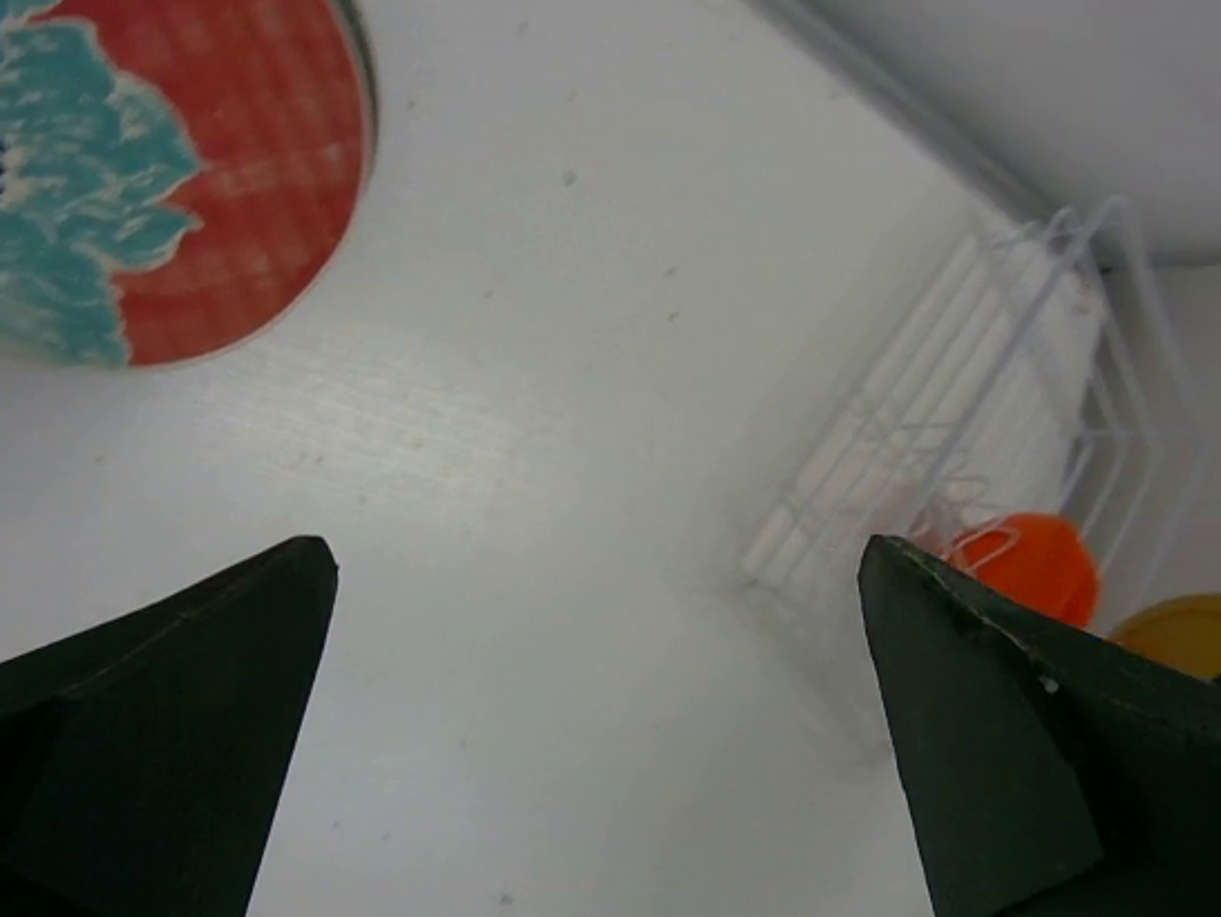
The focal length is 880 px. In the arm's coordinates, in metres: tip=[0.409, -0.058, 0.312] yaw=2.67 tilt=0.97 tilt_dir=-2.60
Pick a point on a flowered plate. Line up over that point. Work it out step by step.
Flowered plate: pixel (139, 86)
Spot straight below the gripper: (201, 440)
Offset right in the picture ≈ -0.020 m
Offset up in the picture ≈ 0.146 m
Picture right, in the arm's axes = (cos(yaw), sin(yaw)) = (cos(2.67), sin(2.67)) = (-0.891, 0.454)
Picture up, in the arm's axes = (-sin(yaw), cos(yaw)) = (-0.454, -0.891)
Move = offset right * picture right + offset up * picture up = -0.020 * (-0.891, 0.454) + 0.146 * (-0.454, -0.891) = (-0.048, -0.139) m
Goal = tip + move = (0.409, -0.058) + (-0.048, -0.139) = (0.361, -0.197) m
Length of the move = sqrt((-0.048)^2 + (-0.139)^2) = 0.147 m
Lined up already (within 0.02 m)? 0.147 >= 0.02, so no
